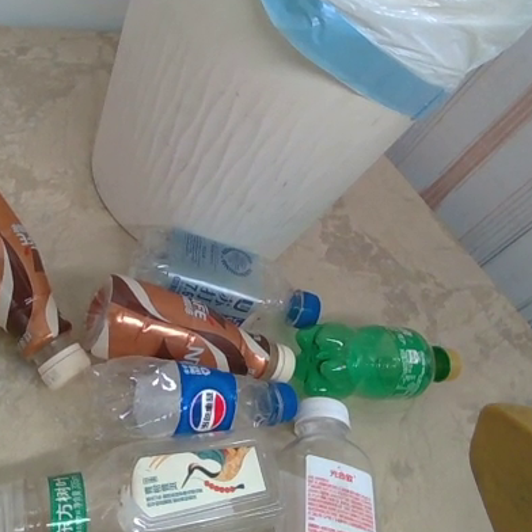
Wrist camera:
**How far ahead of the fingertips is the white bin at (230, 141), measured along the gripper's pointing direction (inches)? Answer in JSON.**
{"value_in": 11.2}

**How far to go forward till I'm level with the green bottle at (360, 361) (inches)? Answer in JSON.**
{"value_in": 10.2}

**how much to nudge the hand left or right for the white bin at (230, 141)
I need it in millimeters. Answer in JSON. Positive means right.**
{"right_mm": 18}

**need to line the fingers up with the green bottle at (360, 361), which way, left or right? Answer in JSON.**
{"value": "right"}

